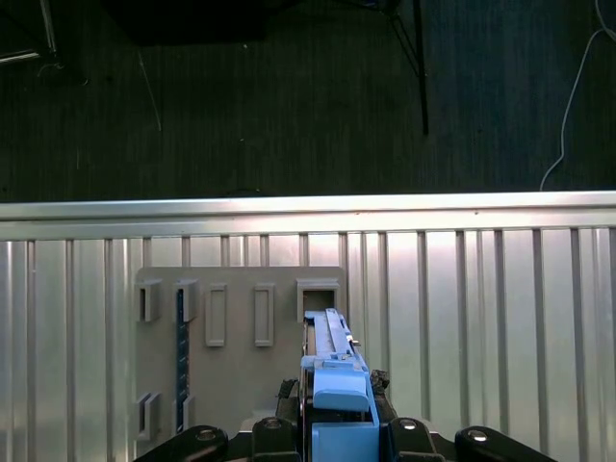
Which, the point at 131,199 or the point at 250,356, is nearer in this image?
the point at 250,356

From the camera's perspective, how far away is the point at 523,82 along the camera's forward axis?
124.4 centimetres

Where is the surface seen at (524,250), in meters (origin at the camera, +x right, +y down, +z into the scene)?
(0.220, 0.016, 0.386)

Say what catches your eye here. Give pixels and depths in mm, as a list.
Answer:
- grey fixture (237, 366): 371 mm

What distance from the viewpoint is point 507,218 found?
15.24 inches

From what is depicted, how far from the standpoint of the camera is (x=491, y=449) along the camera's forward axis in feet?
0.32

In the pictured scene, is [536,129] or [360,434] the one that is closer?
[360,434]

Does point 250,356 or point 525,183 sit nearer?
point 250,356

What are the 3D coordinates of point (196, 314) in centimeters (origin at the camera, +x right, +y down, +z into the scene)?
(-10.9, 7.7, 37.1)

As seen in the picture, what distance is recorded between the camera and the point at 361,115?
3.991 ft

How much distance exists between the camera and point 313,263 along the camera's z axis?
1.257 ft

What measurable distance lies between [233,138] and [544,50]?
1070mm

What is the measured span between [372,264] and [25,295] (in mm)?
352

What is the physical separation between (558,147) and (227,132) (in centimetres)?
107.9

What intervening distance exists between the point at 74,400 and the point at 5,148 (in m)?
1.19

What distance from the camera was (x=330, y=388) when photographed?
12.1cm

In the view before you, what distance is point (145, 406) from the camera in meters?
0.35

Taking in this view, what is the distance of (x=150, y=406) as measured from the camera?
35.3 cm
